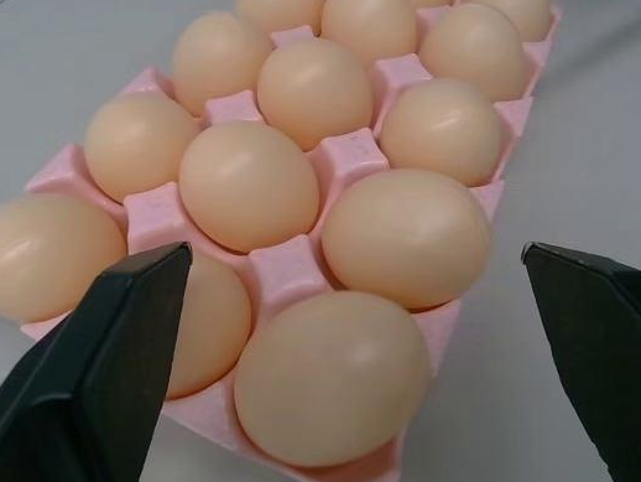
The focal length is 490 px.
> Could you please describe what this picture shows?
The picture shows rows of light tan eggs sitting in a pink tray on a plain grey surface, with two dark gripper fingers at the left and right edges.
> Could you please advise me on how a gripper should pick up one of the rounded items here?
Close the gripper slowly around one egg with light, even pressure so that the shell doesn't crack.
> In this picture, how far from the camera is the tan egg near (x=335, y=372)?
Close to 10.0 cm.
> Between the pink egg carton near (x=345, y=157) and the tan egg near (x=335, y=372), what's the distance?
Around 7.2 cm, point to point.
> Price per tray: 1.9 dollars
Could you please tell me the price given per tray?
The price given is 1.9 dollars per tray.
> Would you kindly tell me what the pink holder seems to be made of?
Possibly molded plastic
